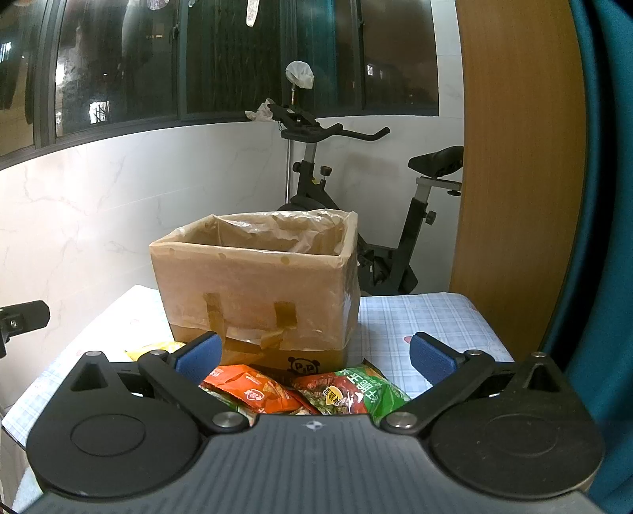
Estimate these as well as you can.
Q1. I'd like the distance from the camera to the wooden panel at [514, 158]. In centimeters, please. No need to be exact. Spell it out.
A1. Fifty-three centimetres

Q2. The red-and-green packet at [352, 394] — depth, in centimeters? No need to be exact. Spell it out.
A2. Thirty-three centimetres

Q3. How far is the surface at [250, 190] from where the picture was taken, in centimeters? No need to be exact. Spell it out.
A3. One hundred sixty centimetres

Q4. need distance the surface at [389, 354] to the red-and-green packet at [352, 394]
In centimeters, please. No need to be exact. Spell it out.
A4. Eighteen centimetres

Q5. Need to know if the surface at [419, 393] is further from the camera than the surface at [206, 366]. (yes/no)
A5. Yes

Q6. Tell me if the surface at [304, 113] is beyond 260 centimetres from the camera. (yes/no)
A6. No

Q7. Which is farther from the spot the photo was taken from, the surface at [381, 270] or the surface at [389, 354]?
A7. The surface at [381, 270]

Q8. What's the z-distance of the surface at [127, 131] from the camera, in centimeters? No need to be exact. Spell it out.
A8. One hundred nine centimetres

